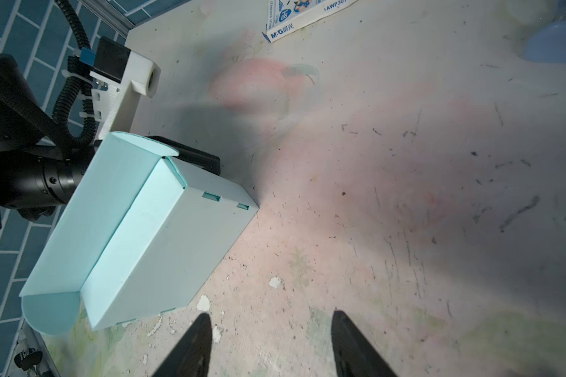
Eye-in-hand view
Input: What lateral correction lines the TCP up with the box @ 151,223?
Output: 9.5 centimeters to the left to line up with the box @ 151,223.
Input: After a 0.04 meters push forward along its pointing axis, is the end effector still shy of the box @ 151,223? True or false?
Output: True.
